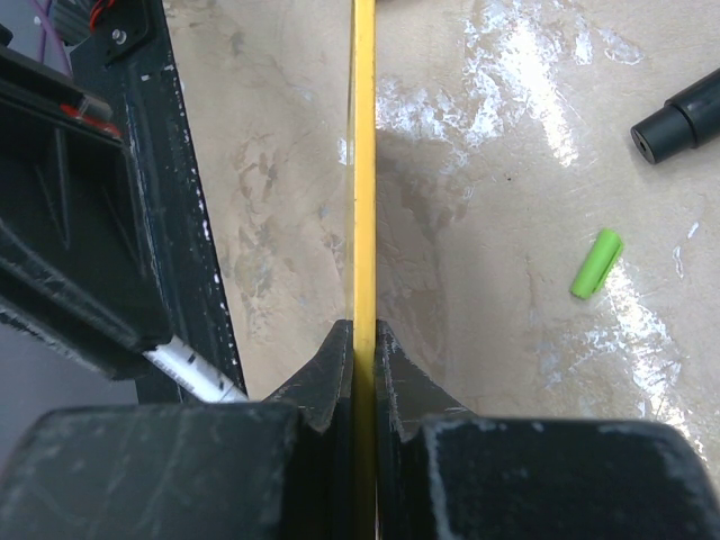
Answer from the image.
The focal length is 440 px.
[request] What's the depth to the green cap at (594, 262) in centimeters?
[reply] 25 centimeters.
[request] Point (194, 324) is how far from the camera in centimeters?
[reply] 38 centimeters.
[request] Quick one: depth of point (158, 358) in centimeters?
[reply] 14 centimeters.
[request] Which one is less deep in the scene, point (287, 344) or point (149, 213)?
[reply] Point (287, 344).
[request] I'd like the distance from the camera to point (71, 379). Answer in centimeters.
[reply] 43 centimeters.
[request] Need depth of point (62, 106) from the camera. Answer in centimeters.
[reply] 15 centimeters.
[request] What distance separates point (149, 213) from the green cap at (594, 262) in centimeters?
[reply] 37 centimeters.
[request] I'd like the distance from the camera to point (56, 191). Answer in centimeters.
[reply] 13 centimeters.
